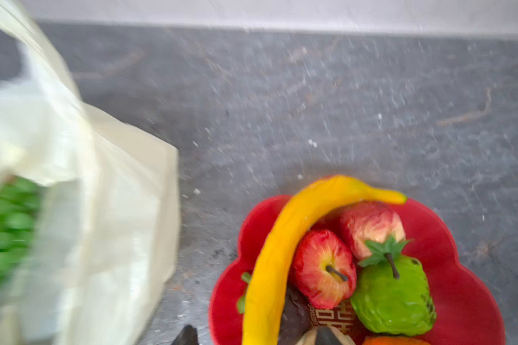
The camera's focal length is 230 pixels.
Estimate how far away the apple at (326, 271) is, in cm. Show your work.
Real span: about 6.1 cm
Endpoints: (299, 244), (350, 295)
Span in pixels = sqrt((350 - 299)^2 + (295 - 244)^2) = 72 px
Depth = focal length * real span / span in pixels = 230 * 6.1 / 72 = 19.5 cm
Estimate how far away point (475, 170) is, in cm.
30.6
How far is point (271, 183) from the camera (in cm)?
30.5
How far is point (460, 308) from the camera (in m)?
0.219
